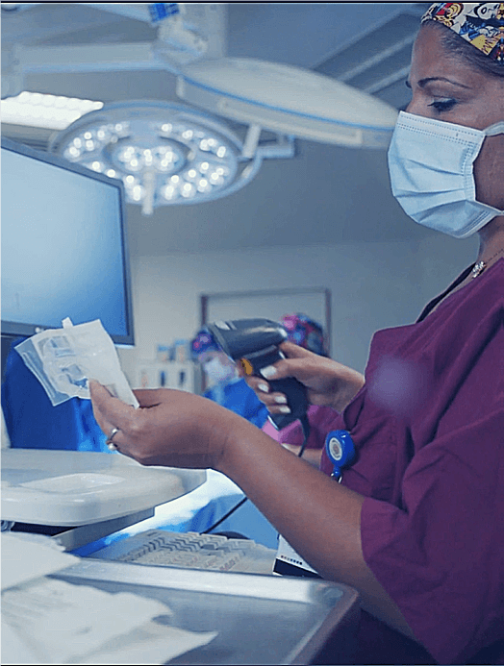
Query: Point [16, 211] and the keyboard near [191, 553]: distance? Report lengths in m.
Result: 0.71 m
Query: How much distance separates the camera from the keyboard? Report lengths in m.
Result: 1.59 m
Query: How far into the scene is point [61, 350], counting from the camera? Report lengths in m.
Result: 1.64 m
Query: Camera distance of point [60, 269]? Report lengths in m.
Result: 1.96 m
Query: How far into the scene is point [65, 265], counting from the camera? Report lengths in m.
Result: 1.98 m
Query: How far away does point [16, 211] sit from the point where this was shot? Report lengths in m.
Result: 1.84 m
